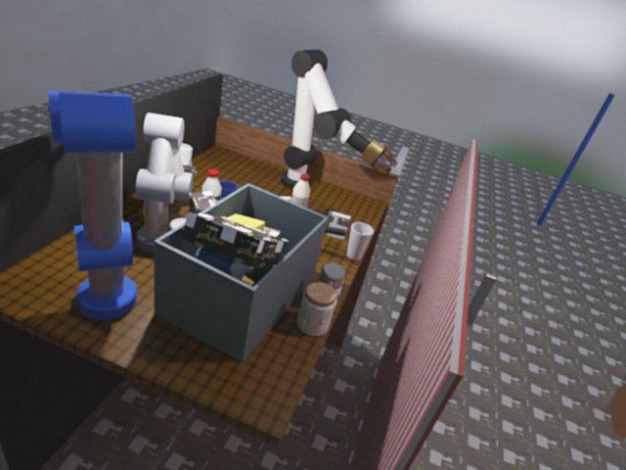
(1) Can you estimate how far the jar @ x=317, y=308 is from pixel x=483, y=463?
Solution: 1.37 m
(2) Which one is closer to the lens, the jar @ x=317, y=308 or pixel x=54, y=137, in this image?
Solution: Pixel x=54, y=137
(3) What's the depth of the cup @ x=359, y=240 in this frame?
Solution: 1.41 m
(4) Compared with pixel x=56, y=169, is the box @ x=337, y=222 closer to the camera?
Solution: No
(5) Depth-wise, which is further back, pixel x=376, y=191 or pixel x=216, y=323?
Solution: Pixel x=376, y=191
